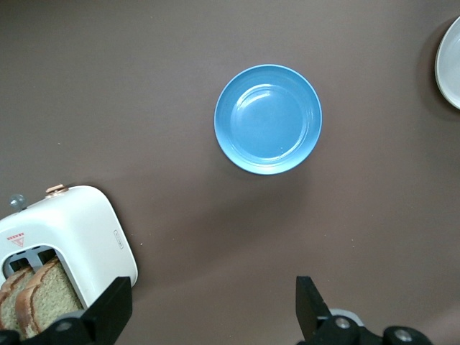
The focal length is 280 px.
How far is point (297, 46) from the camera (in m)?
0.508
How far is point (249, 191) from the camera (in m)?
0.557
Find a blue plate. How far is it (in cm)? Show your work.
Pixel: (267, 115)
Edge pixels: (268, 65), (268, 174)
Apparent size = 174 - 65 = 109 px
Physical size ~ 19.7 cm
Distance = focal length * physical size / apparent size = 280 * 19.7 / 109 = 50.6 cm
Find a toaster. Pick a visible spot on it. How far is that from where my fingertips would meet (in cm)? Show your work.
Where the fingertips would meet: at (215, 280), depth ~ 16.4 cm
Toaster: at (74, 226), depth ~ 40.8 cm
Ahead = object depth - fingertip depth = 40.8 - 16.4 = 24.4 cm
Right of the fingertips ~ -22.3 cm
Down from the fingertips ~ 1.2 cm
Straight-line distance = sqrt(ahead**2 + right**2 + down**2) = sqrt(24.4**2 + (-22.3)**2 + 1.2**2) = 33.1 cm
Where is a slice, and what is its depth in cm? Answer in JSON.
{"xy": [48, 296], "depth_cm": 36.7}
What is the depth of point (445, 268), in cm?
61.3
